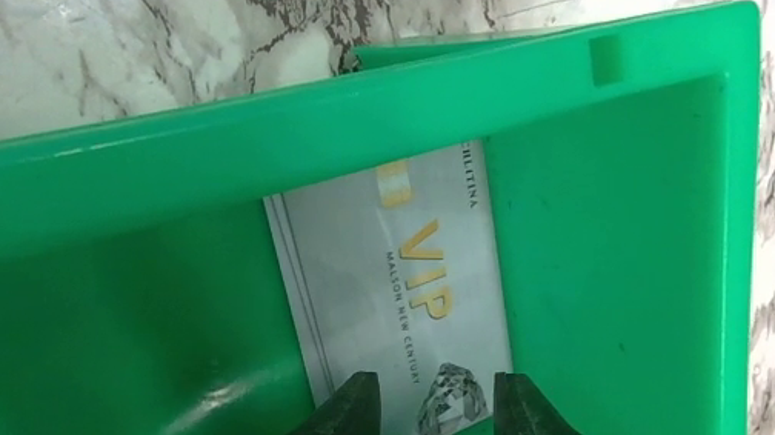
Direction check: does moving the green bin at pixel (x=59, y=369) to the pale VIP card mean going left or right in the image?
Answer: right
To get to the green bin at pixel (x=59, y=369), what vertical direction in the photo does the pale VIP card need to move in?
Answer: down
